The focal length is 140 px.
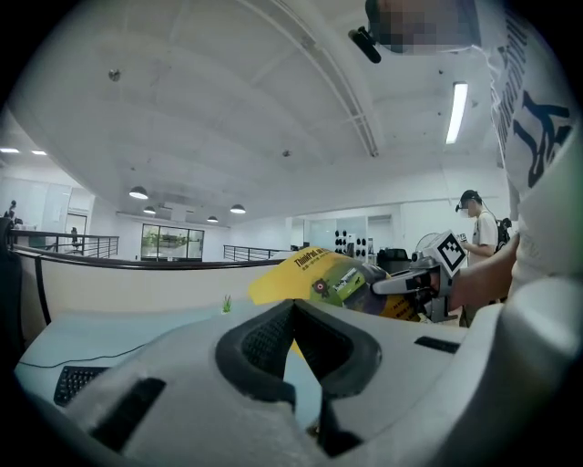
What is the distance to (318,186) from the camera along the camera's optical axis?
13.201ft

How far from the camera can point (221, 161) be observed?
372.7cm

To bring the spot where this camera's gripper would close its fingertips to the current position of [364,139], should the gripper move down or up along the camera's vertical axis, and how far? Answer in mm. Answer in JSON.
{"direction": "up", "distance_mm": 2100}

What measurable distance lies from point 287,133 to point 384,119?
2.139m

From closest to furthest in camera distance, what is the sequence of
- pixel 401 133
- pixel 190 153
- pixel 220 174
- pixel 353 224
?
pixel 401 133, pixel 190 153, pixel 220 174, pixel 353 224

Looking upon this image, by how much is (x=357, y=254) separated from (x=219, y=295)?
5.162m

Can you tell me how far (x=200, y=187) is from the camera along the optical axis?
489.6 cm

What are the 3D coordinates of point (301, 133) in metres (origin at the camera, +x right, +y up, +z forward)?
(0.250, 2.265, 2.785)

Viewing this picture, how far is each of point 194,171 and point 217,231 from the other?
3562 millimetres

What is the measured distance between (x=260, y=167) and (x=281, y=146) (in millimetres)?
1191

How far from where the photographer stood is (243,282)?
3.187 ft

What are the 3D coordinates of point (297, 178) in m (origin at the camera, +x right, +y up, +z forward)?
(0.213, 1.803, 4.506)

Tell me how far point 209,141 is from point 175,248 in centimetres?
564.0

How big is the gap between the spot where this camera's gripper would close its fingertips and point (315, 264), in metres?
0.153

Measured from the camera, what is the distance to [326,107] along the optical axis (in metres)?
2.034

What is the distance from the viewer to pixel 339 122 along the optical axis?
236.6 cm

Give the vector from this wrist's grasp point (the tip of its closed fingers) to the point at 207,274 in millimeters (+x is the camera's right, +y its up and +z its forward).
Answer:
(-546, -225, 664)

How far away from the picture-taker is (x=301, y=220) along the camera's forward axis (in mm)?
6049

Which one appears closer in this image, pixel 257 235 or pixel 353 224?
pixel 353 224

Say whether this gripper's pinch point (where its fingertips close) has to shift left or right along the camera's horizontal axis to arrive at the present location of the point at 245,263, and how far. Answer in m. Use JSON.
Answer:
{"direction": "left", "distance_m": 0.366}

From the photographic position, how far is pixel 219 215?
7.014m

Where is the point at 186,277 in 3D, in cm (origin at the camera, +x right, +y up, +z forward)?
(-62.3, -27.9, 67.1)

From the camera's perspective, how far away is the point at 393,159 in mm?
2706

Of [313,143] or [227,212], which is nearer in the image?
[313,143]

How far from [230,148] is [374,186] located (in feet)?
12.925

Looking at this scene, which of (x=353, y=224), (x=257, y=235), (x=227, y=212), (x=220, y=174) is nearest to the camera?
(x=220, y=174)
